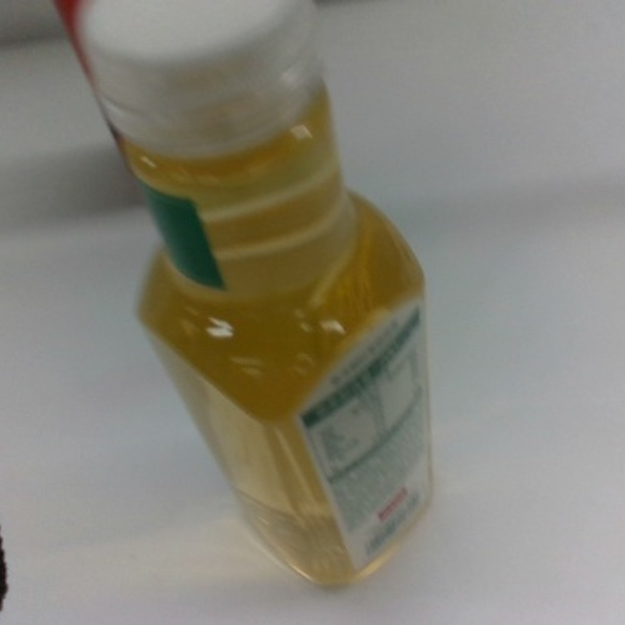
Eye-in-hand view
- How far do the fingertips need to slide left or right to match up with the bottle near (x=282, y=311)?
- left by 0.009 m
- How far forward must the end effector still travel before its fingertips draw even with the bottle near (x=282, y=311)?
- approx. 0.046 m
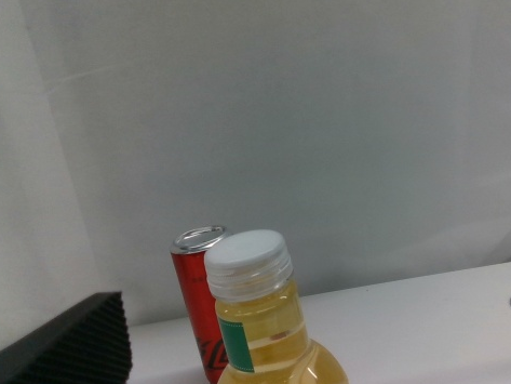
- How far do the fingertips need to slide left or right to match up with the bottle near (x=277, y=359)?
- left by 0.022 m
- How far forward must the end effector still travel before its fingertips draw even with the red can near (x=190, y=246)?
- approx. 0.286 m
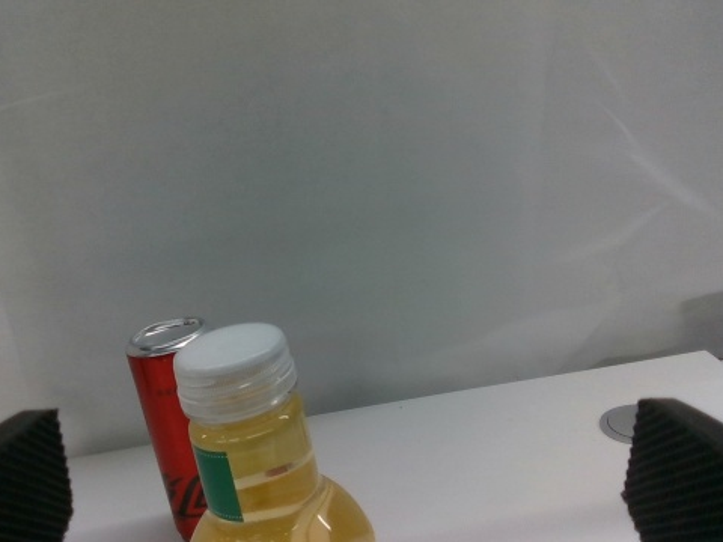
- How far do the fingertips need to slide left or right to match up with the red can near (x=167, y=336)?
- left by 0.109 m
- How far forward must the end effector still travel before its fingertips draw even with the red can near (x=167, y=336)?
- approx. 0.298 m
